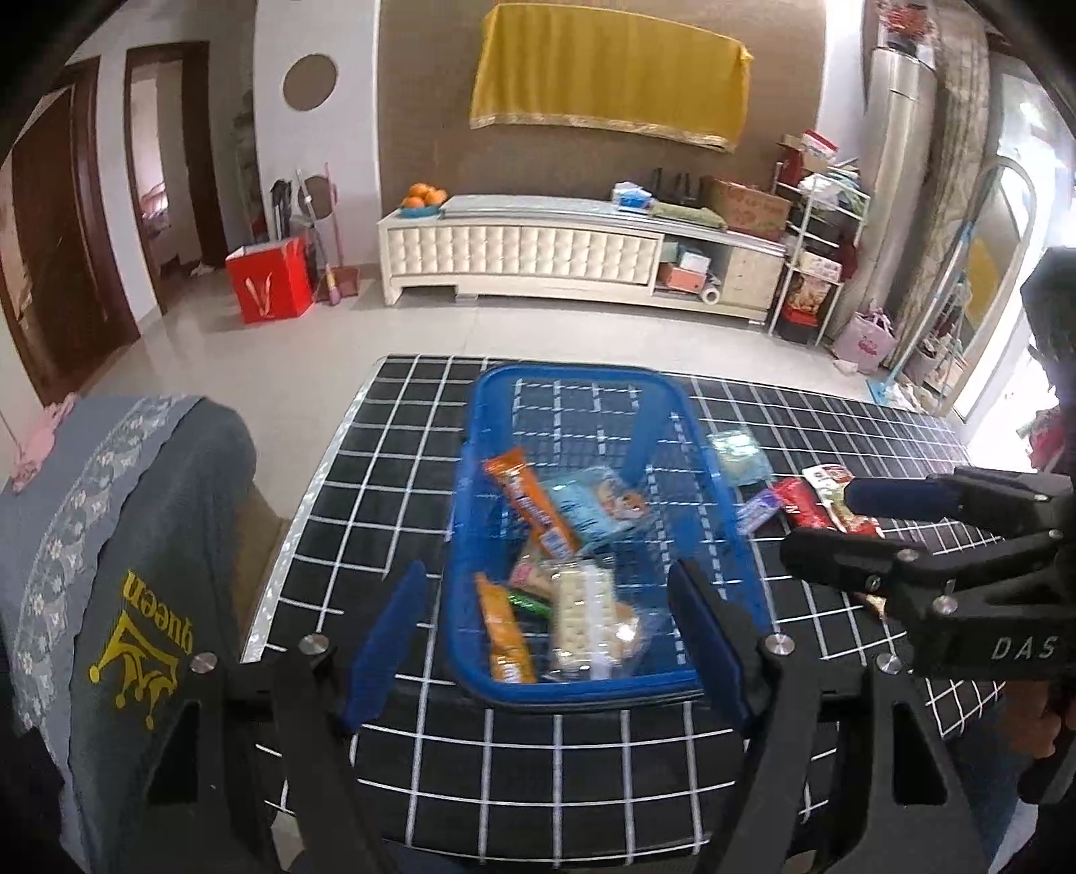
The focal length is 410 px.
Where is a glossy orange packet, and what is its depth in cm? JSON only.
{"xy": [510, 468], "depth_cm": 34.5}
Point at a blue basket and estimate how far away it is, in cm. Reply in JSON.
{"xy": [577, 417], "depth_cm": 39.0}
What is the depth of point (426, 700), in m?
0.262
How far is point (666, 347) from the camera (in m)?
1.497
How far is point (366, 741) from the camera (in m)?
0.230
